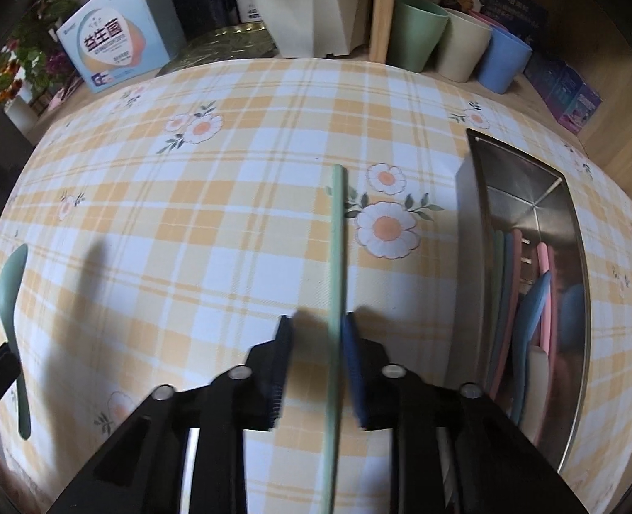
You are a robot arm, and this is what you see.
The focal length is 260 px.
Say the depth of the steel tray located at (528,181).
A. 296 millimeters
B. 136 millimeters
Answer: B
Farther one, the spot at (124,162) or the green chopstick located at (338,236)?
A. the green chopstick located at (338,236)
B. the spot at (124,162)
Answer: B
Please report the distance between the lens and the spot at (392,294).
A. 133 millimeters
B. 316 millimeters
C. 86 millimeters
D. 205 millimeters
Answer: A
